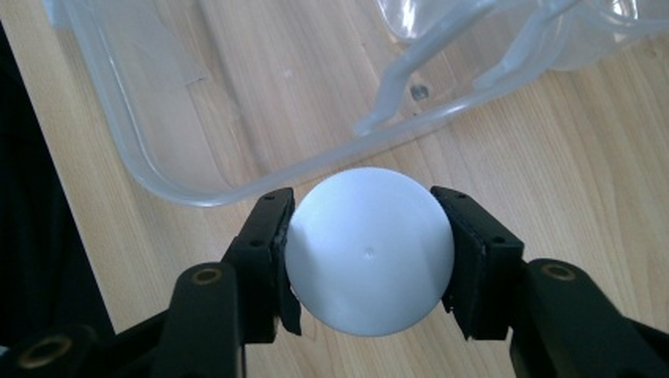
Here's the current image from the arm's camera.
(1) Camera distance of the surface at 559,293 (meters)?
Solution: 0.060 meters.
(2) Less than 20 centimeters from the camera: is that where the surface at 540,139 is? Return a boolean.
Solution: False
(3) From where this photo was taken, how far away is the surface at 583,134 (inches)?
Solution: 9.5 inches.
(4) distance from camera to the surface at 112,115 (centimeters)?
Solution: 13.9 centimeters.
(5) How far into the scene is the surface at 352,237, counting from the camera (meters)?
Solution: 0.080 meters.
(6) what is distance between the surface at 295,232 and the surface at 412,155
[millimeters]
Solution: 170 millimeters.
